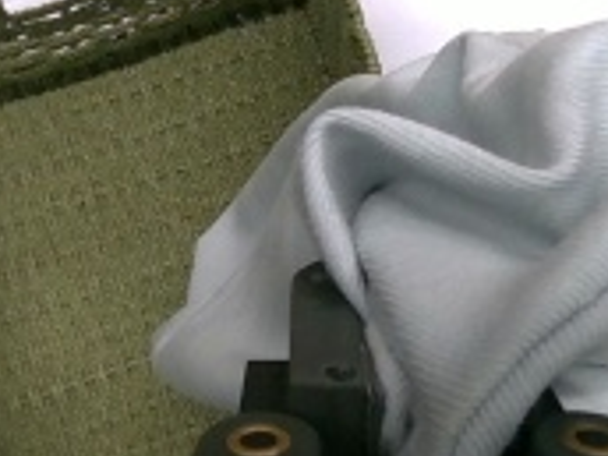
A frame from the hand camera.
the fabric located at (546,206) distance from viewpoint - 8.6 centimeters.
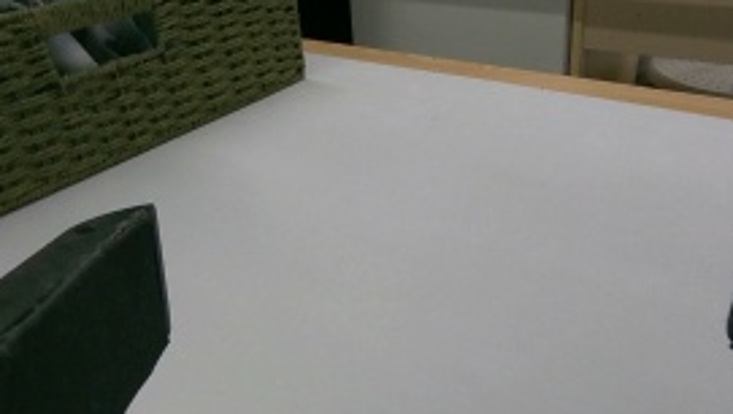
the point at (693,407) distance from viewpoint - 20.9 centimeters.
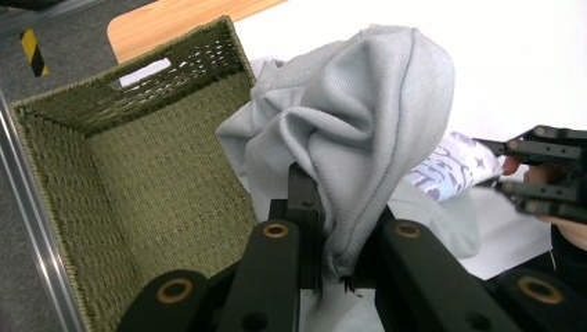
the point at (208,152) distance from viewpoint - 43.1 centimeters.
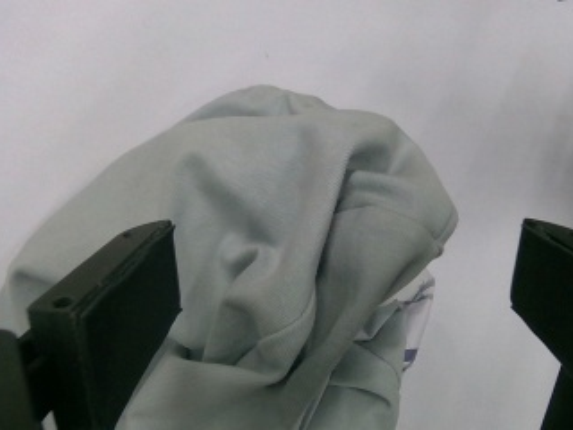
the white desk located at (104,81) distance from viewpoint - 27.8 centimeters.
